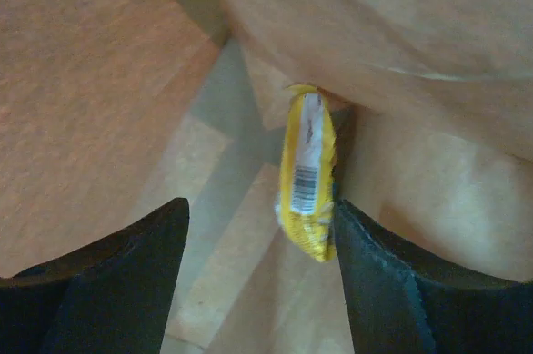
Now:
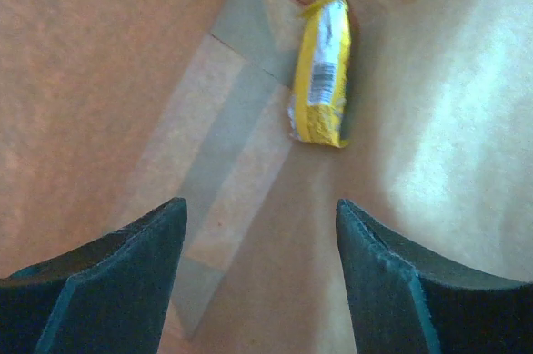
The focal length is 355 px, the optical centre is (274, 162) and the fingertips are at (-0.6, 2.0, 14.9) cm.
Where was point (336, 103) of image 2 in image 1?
[321, 210]
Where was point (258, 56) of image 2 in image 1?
[244, 134]
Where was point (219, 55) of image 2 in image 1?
[200, 135]
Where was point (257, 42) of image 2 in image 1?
[243, 118]
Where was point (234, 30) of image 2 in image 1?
[216, 108]
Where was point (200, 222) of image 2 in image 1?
[181, 301]
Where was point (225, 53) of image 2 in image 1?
[206, 132]
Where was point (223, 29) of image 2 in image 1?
[203, 108]
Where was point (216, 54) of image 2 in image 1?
[197, 133]
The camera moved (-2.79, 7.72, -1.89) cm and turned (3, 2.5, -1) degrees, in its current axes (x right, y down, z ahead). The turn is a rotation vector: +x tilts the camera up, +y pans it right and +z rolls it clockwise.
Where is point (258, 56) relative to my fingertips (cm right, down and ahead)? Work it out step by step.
Match in image 1: (244, 134)
Lens distortion: small
Corrected for the turn = (244, 134) rotated by (-3, -2.5, 1) degrees = (229, 152)
Shift in y = 152 - 56 = 96 px
Pixels from centre = 152 - 162 = -10 px
Depth = (focal length * move down - pixels from centre * move ahead) / shift = (355 * 7.72 - (-10) * (-1.89)) / 96 = (2740.6 - 18.9) / 96 = 2721.7 / 96 = 28.4 cm
Right of the camera = (x - centre x) * depth / focal length = (258 - 274) * 28.4 / 355 = -1.3 cm
Down from the camera = (y - centre y) * depth / focal length = (56 - 162) * 28.4 / 355 = -8.5 cm
From the fingertips = (right, down, depth) - fingertips = (-1.3, -8.5, 28.4) - (-0.6, 2.0, 14.9) = (-0.7, -10.5, 13.5) cm
Between the fingers? no
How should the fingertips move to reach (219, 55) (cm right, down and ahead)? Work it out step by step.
Match in image 1: (200, 135)
Lens distortion: small
Corrected for the turn = (200, 135) rotated by (-3, -2.5, 1) degrees = (184, 152)
Shift in y = 152 - 55 = 97 px
Pixels from centre = 152 - 162 = -10 px
Depth = (focal length * move down - pixels from centre * move ahead) / shift = (355 * 7.72 - (-10) * (-1.89)) / 97 = (2740.6 - 18.9) / 97 = 2721.7 / 97 = 28.1 cm
Right of the camera = (x - centre x) * depth / focal length = (219 - 274) * 28.1 / 355 = -4.4 cm
Down from the camera = (y - centre y) * depth / focal length = (55 - 162) * 28.1 / 355 = -8.5 cm
From the fingertips = (right, down, depth) - fingertips = (-4.4, -8.5, 28.1) - (-0.6, 2.0, 14.9) = (-3.8, -10.5, 13.2) cm
Between the fingers? no
